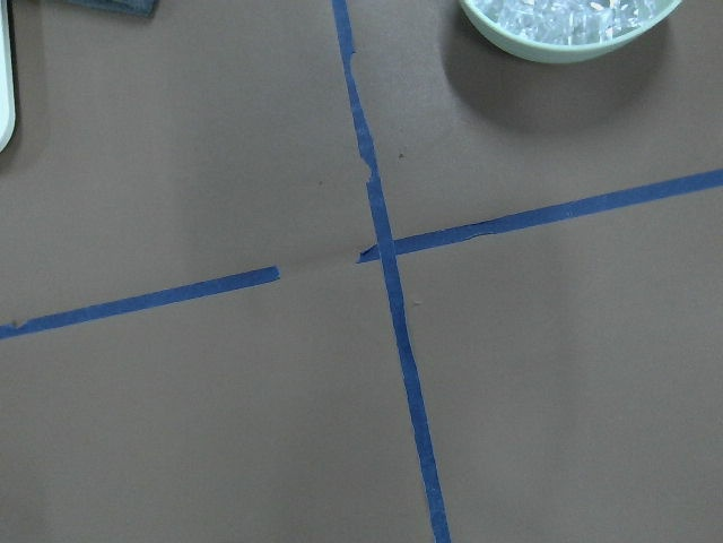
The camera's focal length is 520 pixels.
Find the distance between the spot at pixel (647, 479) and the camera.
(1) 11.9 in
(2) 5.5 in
1
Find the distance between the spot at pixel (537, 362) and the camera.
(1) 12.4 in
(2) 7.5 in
1
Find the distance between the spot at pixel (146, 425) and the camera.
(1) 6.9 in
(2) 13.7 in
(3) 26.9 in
2
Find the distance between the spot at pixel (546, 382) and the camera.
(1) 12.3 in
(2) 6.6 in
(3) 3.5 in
1
